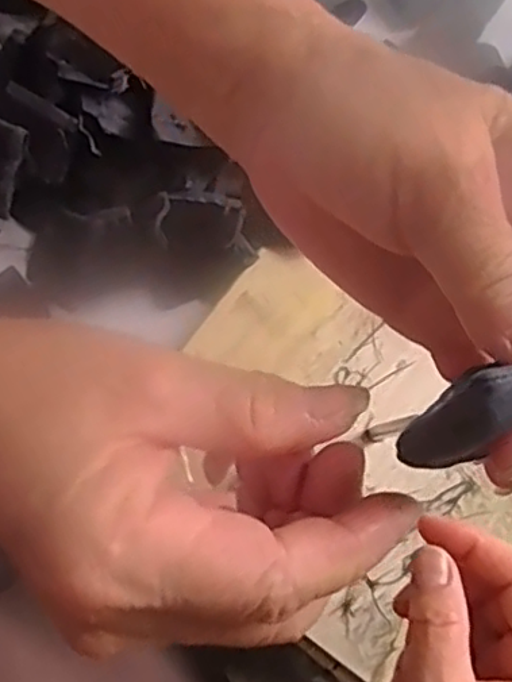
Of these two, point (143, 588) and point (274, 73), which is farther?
point (274, 73)

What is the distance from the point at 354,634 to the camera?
0.395 metres

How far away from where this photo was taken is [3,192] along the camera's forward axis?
41.9 cm

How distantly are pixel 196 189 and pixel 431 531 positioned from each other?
24.0 centimetres

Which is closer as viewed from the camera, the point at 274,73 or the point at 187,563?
the point at 187,563

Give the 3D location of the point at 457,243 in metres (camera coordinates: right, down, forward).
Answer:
(0.044, -0.022, 0.165)

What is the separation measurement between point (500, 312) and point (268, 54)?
8.7 cm

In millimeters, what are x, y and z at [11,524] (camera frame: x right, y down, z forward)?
(-50, 37, 164)

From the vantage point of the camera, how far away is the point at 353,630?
39.5 cm

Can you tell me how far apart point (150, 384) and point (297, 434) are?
0.120ft

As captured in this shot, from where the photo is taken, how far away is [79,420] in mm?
171

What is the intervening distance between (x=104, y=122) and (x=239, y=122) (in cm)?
22.0

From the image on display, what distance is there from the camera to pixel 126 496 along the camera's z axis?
0.161 meters

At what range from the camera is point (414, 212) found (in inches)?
6.53

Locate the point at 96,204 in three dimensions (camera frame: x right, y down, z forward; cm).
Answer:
(-9.1, -7.9, 43.7)

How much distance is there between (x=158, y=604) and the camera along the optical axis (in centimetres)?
15.9

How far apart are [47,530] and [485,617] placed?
8.67 inches

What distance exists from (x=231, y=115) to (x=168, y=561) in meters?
0.115

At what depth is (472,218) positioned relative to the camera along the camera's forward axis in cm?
16.3

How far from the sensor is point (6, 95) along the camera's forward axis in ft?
1.374
